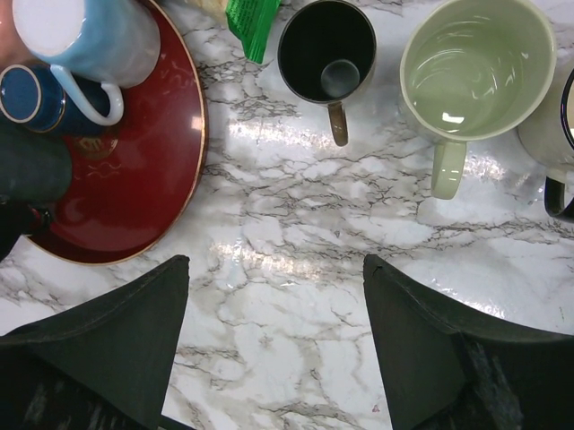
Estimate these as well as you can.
(1) Which horizontal direction in the frame leads the red plate seen at (136, 174) to the dark blue mug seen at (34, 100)?
Solution: left
(2) Picture-wise, does getting the dark blue mug to the red plate seen at (136, 174) require moving it down or up?
Solution: down
